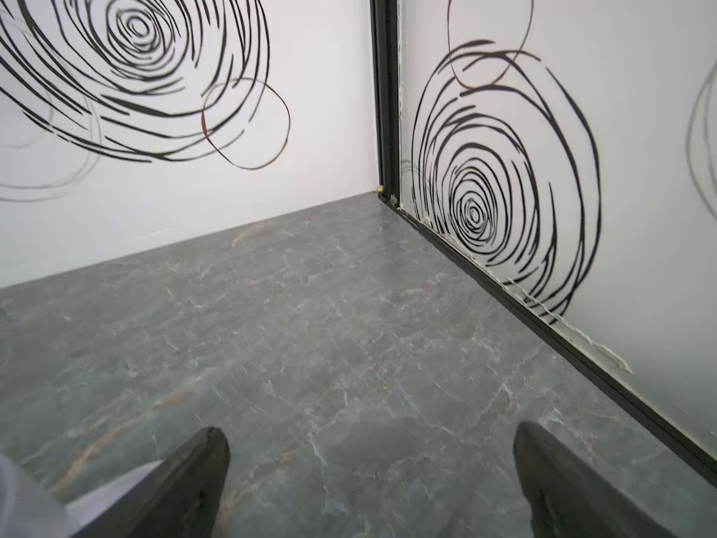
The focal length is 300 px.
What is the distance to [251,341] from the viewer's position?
27.8 cm

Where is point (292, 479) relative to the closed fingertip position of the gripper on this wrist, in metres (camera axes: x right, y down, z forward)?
(-0.042, 0.069, 0.091)

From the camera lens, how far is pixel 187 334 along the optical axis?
11.61 inches

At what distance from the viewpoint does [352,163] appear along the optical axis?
1.718ft

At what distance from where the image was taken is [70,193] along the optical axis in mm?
419

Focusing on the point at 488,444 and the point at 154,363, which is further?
the point at 154,363

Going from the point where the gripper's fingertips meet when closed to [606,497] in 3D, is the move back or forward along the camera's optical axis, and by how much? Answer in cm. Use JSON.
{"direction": "back", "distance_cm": 3.3}

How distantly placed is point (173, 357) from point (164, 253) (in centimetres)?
20.4

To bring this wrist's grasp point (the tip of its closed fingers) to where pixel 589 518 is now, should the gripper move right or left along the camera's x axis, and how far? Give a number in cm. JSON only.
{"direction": "right", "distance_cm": 4.6}

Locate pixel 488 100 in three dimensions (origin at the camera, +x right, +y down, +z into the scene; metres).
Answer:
(0.136, -0.164, 0.307)

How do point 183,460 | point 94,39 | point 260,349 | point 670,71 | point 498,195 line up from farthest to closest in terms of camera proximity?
point 94,39
point 498,195
point 260,349
point 670,71
point 183,460

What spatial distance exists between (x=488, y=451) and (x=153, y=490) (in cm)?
17.8

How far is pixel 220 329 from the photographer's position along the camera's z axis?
296mm

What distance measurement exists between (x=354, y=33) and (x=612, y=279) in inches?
17.33

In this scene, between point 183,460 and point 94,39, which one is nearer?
point 183,460

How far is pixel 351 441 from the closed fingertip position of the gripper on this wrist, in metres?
0.118

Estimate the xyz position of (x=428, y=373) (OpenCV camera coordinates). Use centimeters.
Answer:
(5.4, 7.5, 23.0)

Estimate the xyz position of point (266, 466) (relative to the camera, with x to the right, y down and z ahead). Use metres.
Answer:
(-0.057, 0.116, 0.192)

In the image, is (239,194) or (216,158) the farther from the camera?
(239,194)

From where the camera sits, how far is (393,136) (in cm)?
50.2

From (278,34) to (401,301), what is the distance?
0.379 meters

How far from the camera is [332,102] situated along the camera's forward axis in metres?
0.471

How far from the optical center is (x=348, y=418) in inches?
8.29

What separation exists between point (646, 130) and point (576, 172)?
53 millimetres

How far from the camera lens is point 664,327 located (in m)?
0.209

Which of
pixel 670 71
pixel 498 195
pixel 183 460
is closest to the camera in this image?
pixel 183 460

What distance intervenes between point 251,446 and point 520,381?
0.192 m
